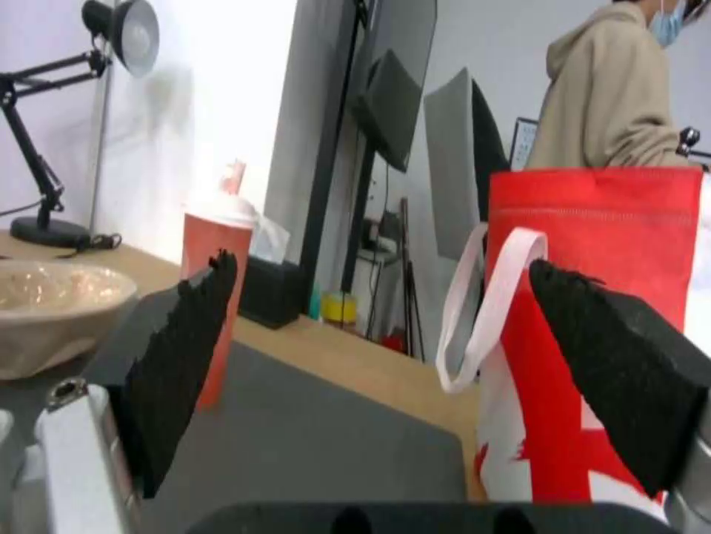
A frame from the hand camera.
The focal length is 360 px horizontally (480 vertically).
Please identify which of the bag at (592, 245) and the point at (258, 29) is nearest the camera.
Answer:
The bag at (592, 245).
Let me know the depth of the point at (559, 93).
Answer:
Around 106.7 cm.
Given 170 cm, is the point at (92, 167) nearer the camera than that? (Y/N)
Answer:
Y.
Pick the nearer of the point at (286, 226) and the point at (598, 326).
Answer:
The point at (598, 326).
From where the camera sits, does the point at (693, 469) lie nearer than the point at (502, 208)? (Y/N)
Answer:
Y.
